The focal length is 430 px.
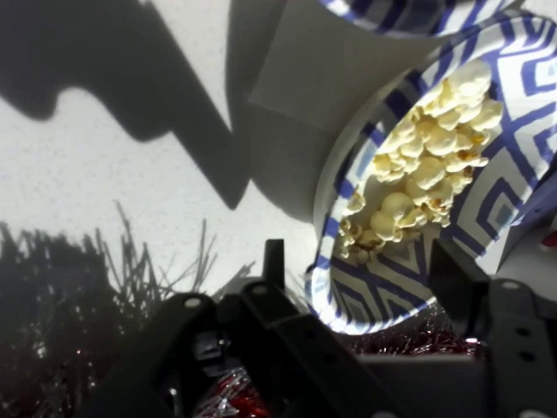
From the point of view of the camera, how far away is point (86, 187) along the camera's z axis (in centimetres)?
12.6

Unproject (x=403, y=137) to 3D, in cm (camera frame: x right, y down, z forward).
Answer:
(4.8, -2.7, 16.2)

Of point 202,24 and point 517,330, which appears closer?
point 517,330

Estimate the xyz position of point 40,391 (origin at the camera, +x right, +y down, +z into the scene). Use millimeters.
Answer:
(-87, 67, 156)

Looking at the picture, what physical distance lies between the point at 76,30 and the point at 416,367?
0.11 m

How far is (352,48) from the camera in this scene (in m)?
0.15

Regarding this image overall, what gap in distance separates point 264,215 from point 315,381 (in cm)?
9.6

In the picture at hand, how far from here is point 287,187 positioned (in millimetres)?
170

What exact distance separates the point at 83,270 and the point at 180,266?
0.03 m

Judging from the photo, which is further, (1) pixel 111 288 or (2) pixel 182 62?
(1) pixel 111 288

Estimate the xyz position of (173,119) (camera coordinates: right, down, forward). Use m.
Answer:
(-0.032, -0.027, 0.129)

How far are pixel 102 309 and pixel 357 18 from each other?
125 mm

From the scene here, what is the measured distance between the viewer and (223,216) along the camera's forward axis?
0.16m

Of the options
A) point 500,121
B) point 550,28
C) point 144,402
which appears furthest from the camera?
point 500,121

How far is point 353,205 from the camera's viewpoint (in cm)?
16.8

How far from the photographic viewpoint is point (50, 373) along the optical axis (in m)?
0.15

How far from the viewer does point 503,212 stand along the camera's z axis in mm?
214

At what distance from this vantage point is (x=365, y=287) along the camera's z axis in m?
0.20

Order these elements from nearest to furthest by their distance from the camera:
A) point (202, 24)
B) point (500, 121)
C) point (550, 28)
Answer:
point (202, 24) → point (550, 28) → point (500, 121)

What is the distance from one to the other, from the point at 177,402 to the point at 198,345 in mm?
15

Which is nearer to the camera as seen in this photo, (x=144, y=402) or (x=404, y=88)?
(x=144, y=402)

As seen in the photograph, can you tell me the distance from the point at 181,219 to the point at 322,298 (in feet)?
0.19

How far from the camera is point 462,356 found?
0.10 metres
